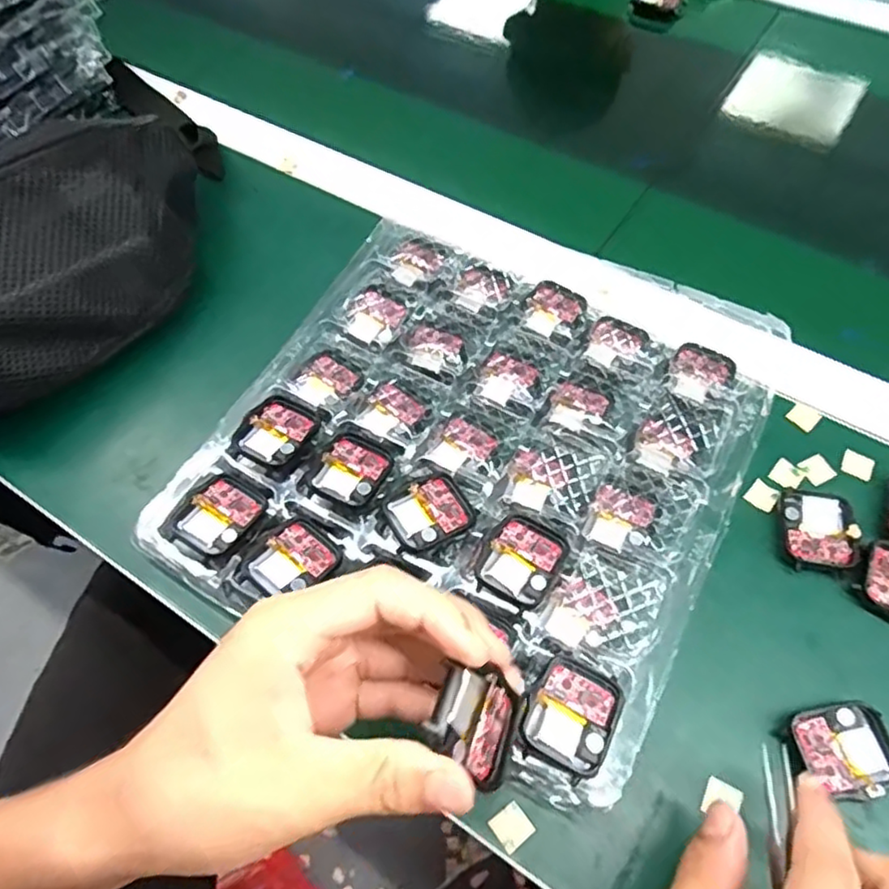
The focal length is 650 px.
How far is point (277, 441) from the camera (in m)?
0.36
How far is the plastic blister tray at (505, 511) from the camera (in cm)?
36.8
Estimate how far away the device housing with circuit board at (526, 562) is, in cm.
32.6
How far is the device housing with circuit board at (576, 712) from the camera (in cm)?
28.4
